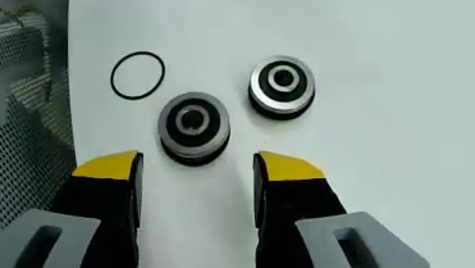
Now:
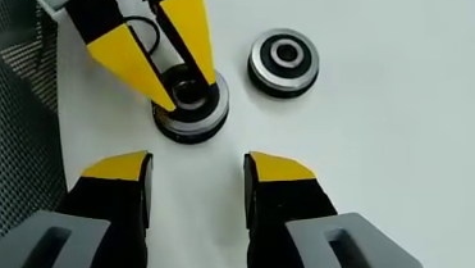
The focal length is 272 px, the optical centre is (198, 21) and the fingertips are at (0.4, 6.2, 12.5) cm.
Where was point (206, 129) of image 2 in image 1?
[210, 152]
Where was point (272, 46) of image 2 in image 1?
[269, 73]
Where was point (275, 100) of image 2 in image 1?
[275, 122]
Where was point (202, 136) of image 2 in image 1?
[206, 158]
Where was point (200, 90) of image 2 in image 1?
[202, 116]
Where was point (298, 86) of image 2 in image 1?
[296, 108]
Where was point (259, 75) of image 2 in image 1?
[258, 100]
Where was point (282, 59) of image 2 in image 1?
[279, 85]
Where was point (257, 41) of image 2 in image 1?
[256, 69]
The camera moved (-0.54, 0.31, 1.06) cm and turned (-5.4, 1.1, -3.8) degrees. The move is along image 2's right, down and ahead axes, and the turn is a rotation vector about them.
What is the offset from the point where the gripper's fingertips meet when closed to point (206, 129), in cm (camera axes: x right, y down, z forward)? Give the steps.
In image 1: (210, 152)
Lens distortion: too large to triangulate
Depth by eye ~ 13.0 cm
Right of the camera ~ 0.4 cm
Down from the camera ~ 5.5 cm
From the fingertips = (right, down, depth) - fingertips = (0.4, 5.5, 13.0) - (0.4, 6.2, 12.5) = (0.0, -0.7, 0.5) cm
Between the fingers? yes
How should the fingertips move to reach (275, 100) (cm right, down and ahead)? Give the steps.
In image 1: (275, 122)
Lens distortion: significant, but it mostly cancels in the depth
Corrected for the turn = (275, 122) rotated by (5.4, -1.1, 3.8) degrees = (261, 98)
Parallax in x = 261 - 275 = -14 px
Pixels from centre = 261 - 198 = 63 px
Depth = (focal length * move right - pixels from centre * move ahead) / parallax = (272 * (-0.54) - 63 * 1.06) / (-14) = (-146.88 - 66.78) / (-14) = -213.66 / (-14) = 15.3 cm
Right of the camera ~ 4.6 cm
Down from the camera ~ 4.7 cm
From the fingertips = (right, down, depth) - fingertips = (4.6, 4.7, 15.3) - (0.4, 6.2, 12.5) = (4.2, -1.5, 2.8) cm
Between the fingers? no
